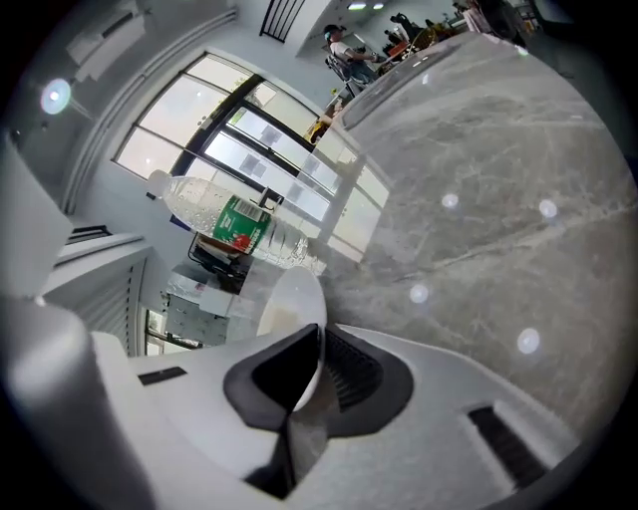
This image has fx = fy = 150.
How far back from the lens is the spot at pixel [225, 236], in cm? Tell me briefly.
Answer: Relative to the camera, the spot at pixel [225, 236] sits at a depth of 15.9cm.
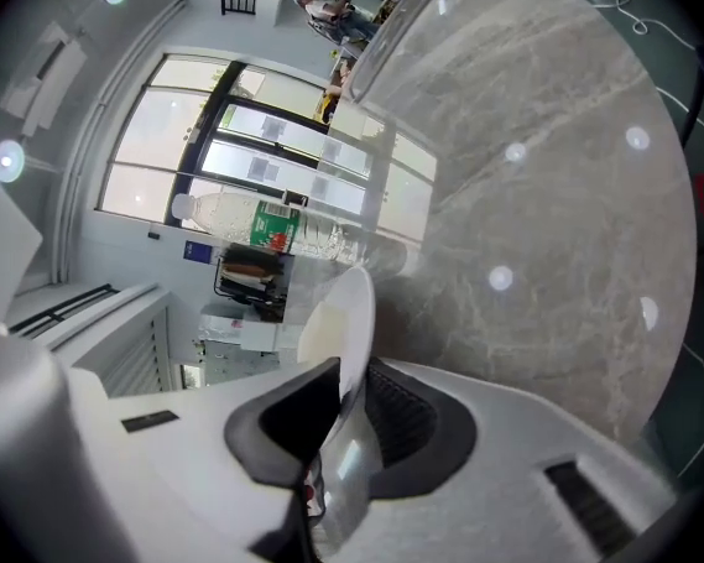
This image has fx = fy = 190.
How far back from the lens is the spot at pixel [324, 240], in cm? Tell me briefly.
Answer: Relative to the camera, the spot at pixel [324, 240] sits at a depth of 24.4cm.
